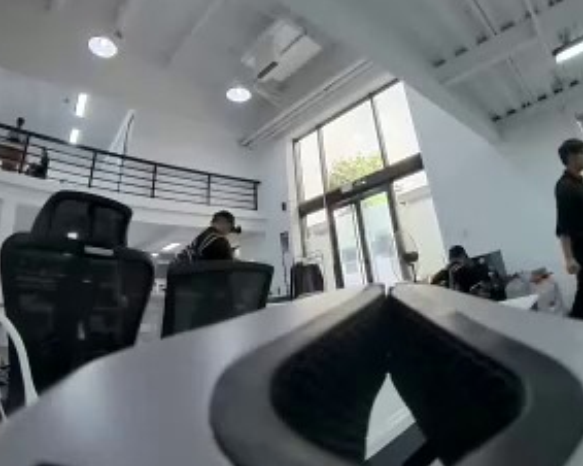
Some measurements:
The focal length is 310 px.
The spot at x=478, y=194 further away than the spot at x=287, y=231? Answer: Nope.
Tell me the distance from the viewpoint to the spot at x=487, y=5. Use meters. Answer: 1.58
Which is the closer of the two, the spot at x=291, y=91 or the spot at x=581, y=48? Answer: spot at x=581, y=48
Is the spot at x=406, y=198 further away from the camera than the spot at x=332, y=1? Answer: Yep.
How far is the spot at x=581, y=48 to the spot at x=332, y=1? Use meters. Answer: 2.20
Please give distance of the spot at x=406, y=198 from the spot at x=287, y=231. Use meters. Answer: 3.07
